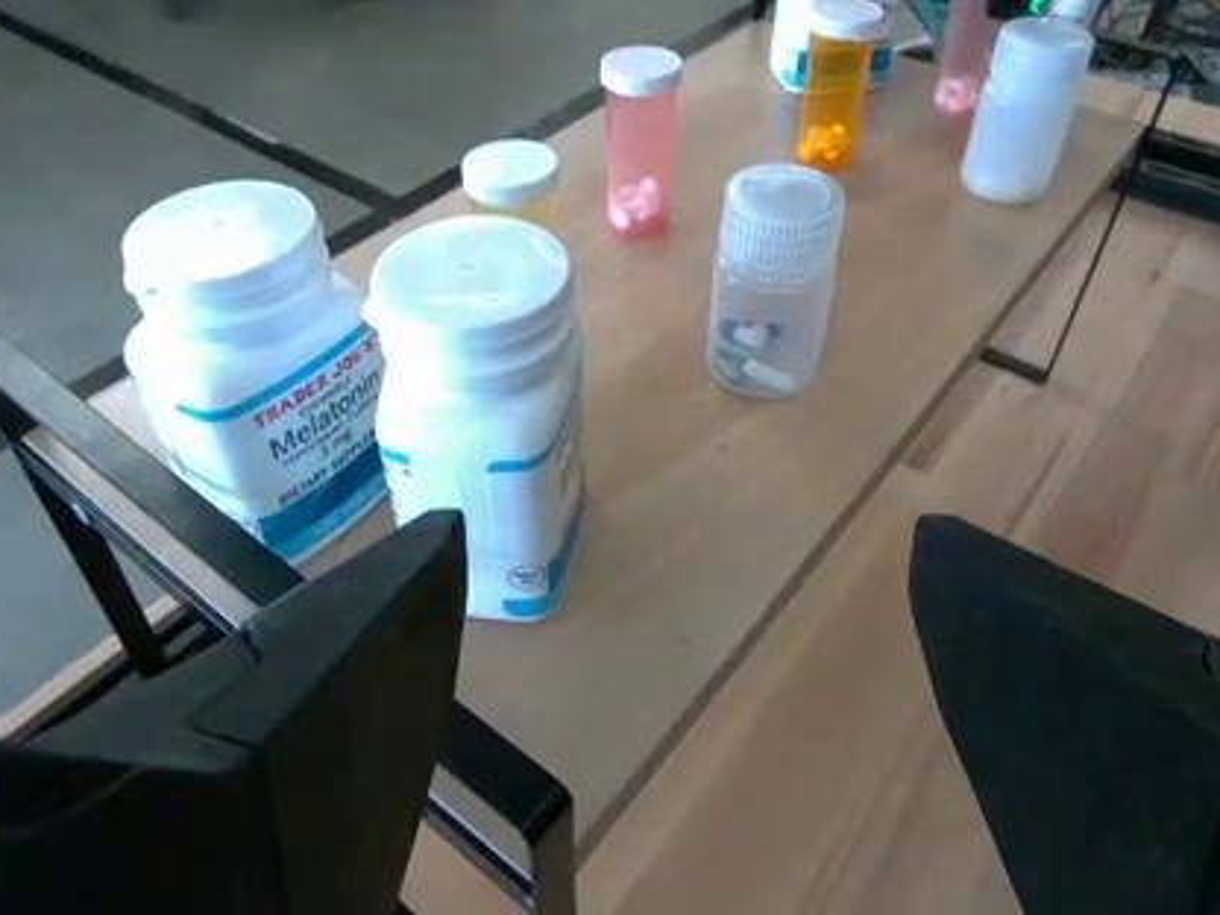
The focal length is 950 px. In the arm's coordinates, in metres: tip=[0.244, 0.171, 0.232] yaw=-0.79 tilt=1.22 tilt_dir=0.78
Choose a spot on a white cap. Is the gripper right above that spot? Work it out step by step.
White cap: at (637, 65)
Going straight down, the gripper lands: below the picture
Gap right in the picture ≈ -0.005 m
Gap up in the picture ≈ 0.238 m
Picture right, in the arm's axes = (cos(yaw), sin(yaw)) = (cos(-0.79), sin(-0.79)) = (0.704, -0.710)
Picture up, in the arm's axes = (-sin(yaw), cos(yaw)) = (0.710, 0.704)
Move = gap right × picture right + gap up × picture up = -0.005 × (0.704, -0.710) + 0.238 × (0.710, 0.704) = (0.165, 0.171) m
New position = tip + move = (0.244, 0.171) + (0.165, 0.171) = (0.409, 0.342) m
Distance to move = √(0.165² + 0.171²) = 0.238 m
Lined up (within 0.02 m)? 0.238 ≥ 0.02, so no
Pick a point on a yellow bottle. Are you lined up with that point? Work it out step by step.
Yellow bottle: at (846, 19)
Going straight down, the gripper lands: below the picture
Gap right in the picture ≈ 0.073 m
Gap up in the picture ≈ 0.287 m
Picture right, in the arm's axes = (cos(yaw), sin(yaw)) = (cos(-0.79), sin(-0.79)) = (0.704, -0.710)
Picture up, in the arm's axes = (-sin(yaw), cos(yaw)) = (0.710, 0.704)
Move = gap right × picture right + gap up × picture up = 0.073 × (0.704, -0.710) + 0.287 × (0.710, 0.704) = (0.255, 0.150) m
New position = tip + move = (0.244, 0.171) + (0.255, 0.150) = (0.499, 0.321) m
Distance to move = √(0.255² + 0.150²) = 0.296 m
Lined up (within 0.02 m)? 0.296 ≥ 0.02, so no
